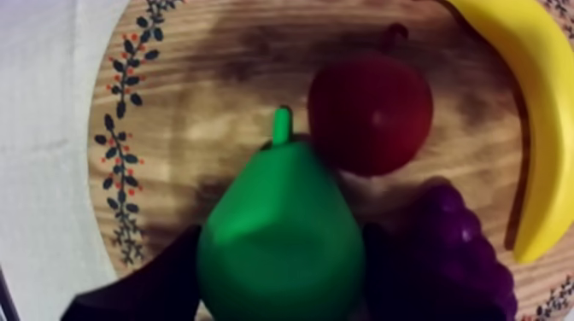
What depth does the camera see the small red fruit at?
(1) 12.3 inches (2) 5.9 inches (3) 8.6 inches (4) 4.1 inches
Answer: 4
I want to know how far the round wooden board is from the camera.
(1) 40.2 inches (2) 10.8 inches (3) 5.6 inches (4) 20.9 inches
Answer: 3
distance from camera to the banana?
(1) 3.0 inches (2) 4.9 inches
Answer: 2
